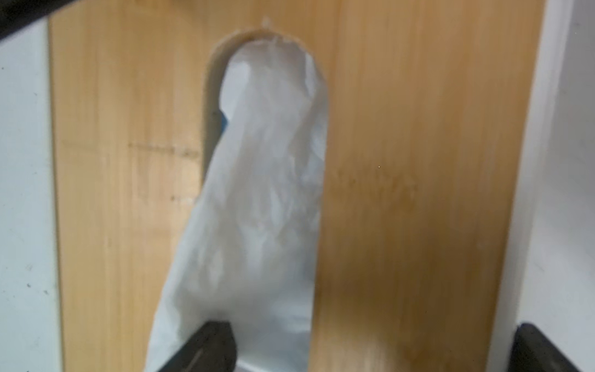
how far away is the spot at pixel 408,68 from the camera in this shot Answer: About 72 millimetres.
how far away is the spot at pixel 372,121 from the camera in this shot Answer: About 77 millimetres.
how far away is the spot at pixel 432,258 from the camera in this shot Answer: About 79 millimetres.
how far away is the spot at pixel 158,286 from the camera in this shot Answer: About 105 millimetres.
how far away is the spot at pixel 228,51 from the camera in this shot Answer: About 85 millimetres.
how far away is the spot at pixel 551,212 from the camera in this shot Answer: About 125 millimetres.
